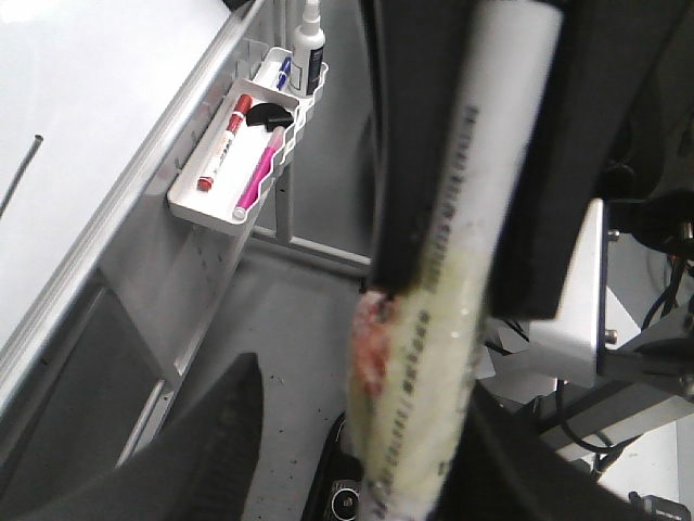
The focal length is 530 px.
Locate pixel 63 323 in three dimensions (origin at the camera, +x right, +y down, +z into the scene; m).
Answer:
(-0.177, 0.053, 0.335)

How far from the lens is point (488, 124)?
8.0cm

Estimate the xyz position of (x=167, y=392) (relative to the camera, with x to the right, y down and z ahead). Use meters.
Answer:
(-0.240, 0.204, 0.716)

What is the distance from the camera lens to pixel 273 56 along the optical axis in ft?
2.410

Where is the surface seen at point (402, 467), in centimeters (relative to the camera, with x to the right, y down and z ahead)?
(1.0, 4.0, 9.5)

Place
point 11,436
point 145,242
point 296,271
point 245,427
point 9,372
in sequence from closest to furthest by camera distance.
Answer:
point 245,427 → point 9,372 → point 11,436 → point 145,242 → point 296,271

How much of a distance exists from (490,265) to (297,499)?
1126 millimetres

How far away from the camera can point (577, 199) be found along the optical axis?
8.3 centimetres

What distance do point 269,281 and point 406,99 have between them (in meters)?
1.235

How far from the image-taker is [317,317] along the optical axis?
1.273m

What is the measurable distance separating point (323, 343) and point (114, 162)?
0.924 m

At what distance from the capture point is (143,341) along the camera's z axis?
1.923 ft

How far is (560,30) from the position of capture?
8.1cm

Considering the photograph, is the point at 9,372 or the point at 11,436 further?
the point at 11,436

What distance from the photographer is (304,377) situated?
1198 millimetres

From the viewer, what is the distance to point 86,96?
366 millimetres

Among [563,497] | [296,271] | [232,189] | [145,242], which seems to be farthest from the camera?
[296,271]

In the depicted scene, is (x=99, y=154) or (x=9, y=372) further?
(x=99, y=154)

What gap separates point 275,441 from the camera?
1.125 metres

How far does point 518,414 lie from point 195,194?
37.1 cm

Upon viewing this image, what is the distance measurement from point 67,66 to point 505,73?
0.361 meters

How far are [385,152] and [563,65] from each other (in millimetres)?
30

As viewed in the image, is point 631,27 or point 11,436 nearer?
point 631,27
